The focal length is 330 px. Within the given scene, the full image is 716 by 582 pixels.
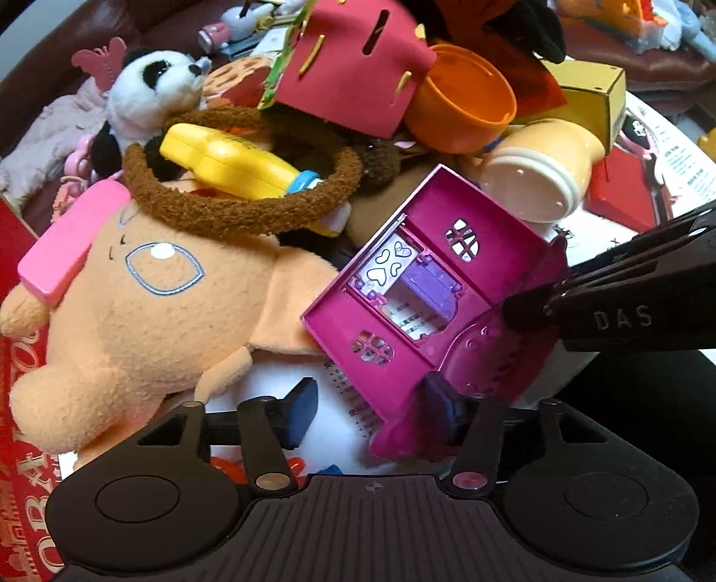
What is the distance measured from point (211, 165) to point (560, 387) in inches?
8.24

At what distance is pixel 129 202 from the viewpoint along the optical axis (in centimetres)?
14.4

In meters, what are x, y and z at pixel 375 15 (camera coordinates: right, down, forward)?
(0.001, -0.143, 0.120)

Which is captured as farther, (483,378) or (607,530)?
(483,378)

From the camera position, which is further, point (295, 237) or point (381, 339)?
point (295, 237)

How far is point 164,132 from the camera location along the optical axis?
0.551 ft

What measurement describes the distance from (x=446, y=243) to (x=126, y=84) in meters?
0.22

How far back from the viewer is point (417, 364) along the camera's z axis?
15.7cm

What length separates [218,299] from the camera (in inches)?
5.00

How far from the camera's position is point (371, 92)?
0.477 ft

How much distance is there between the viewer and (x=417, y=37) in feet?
0.45

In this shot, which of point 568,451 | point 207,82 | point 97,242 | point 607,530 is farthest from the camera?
point 207,82

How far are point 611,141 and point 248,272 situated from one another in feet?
0.91

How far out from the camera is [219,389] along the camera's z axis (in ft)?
0.42

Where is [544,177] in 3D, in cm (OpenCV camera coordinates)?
(10.0, -7.4, 16.7)

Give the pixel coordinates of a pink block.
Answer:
(67, 242)

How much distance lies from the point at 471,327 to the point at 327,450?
9.7 centimetres

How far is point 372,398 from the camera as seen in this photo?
0.469 feet
